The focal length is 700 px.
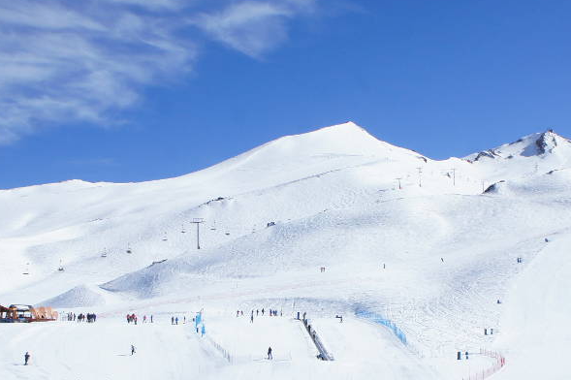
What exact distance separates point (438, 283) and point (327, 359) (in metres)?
29.8

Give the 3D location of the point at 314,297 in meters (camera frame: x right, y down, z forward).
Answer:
(2.84, 10.37, 67.24)

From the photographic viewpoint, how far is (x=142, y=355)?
4166 centimetres

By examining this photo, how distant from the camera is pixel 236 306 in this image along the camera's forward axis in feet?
219

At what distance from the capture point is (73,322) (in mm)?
51489

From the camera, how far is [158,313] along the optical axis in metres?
63.8

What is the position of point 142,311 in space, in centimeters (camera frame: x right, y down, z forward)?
(-1342, 1156, 6730)

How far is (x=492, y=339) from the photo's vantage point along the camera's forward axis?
50383 mm

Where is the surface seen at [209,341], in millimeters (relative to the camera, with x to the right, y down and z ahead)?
(-4647, 9453, 43714)

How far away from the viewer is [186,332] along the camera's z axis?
45638 millimetres

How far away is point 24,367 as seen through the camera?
38179 mm

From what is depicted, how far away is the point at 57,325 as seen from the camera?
4754 centimetres

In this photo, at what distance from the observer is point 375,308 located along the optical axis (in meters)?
61.6
